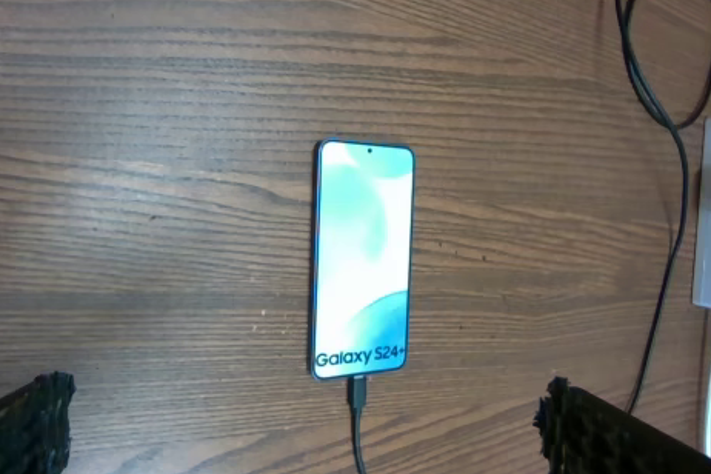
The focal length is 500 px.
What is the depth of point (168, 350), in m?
0.292
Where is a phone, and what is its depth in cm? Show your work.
Pixel: (363, 182)
Edges: (358, 374), (366, 143)
Size in the image = √((366 − 358)² + (374 − 143)²) = 231 px
Physical size ≈ 15.6 cm
Distance = focal length × physical size ÷ size in the image = 500 × 15.6 ÷ 231 = 33.8 cm
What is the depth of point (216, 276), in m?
0.303
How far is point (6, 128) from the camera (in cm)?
25.0
